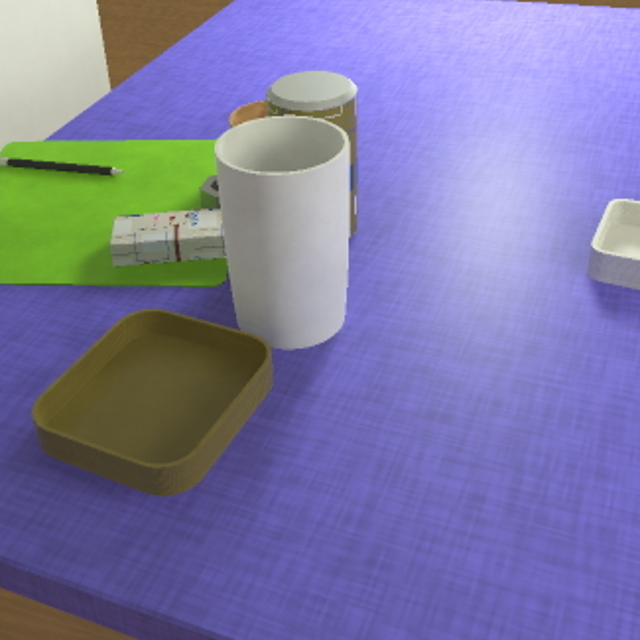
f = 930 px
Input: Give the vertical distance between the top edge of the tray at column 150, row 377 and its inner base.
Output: 0.020 m
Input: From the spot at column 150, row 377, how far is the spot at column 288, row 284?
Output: 0.107 m
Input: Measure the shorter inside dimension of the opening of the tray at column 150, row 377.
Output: 0.107 m
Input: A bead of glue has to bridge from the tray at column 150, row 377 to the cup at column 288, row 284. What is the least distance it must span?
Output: 0.015 m
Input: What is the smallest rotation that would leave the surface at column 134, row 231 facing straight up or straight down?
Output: 0°
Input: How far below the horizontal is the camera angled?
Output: 37°
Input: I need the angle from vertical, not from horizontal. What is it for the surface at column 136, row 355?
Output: 90°
